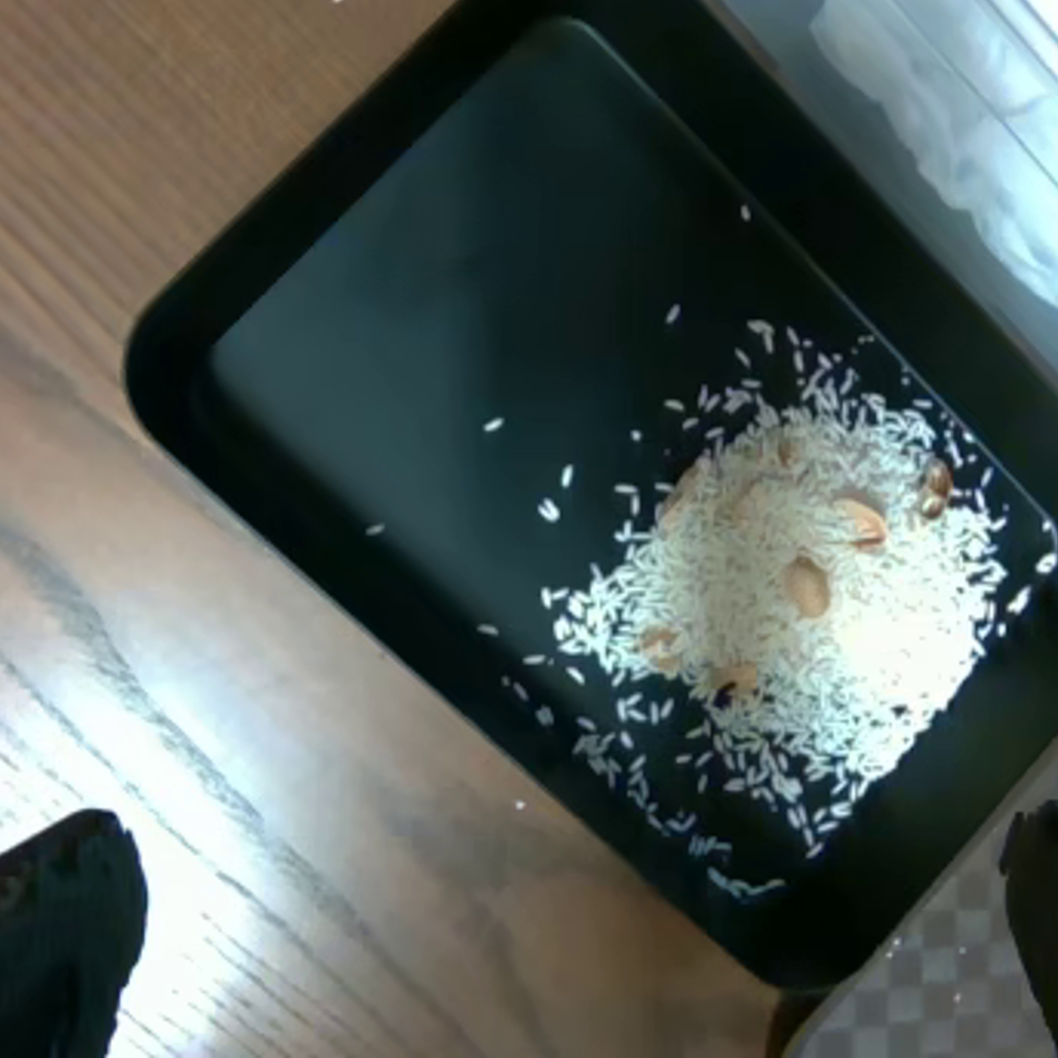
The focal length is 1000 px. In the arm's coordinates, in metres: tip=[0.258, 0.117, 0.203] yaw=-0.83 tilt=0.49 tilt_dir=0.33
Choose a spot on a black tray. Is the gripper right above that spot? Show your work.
Black tray: at (576, 176)
Where the gripper would land: (419, 608)
Error right in the image ≈ 0.048 m
Error up in the image ≈ 0.132 m
Image right, in the arm's axes = (cos(yaw), sin(yaw)) = (cos(-0.83), sin(-0.83)) = (0.675, -0.738)
Image up, in the arm's axes = (-sin(yaw), cos(yaw)) = (0.738, 0.675)
Move = error right · image right + error up · image up = 0.048 · (0.675, -0.738) + 0.132 · (0.738, 0.675) = (0.130, 0.054) m
New position = tip + move = (0.258, 0.117) + (0.130, 0.054) = (0.388, 0.171) m
Distance to move = √(0.130² + 0.054²) = 0.141 m
Lined up (within 0.02 m)? 0.141 ≥ 0.02, so no
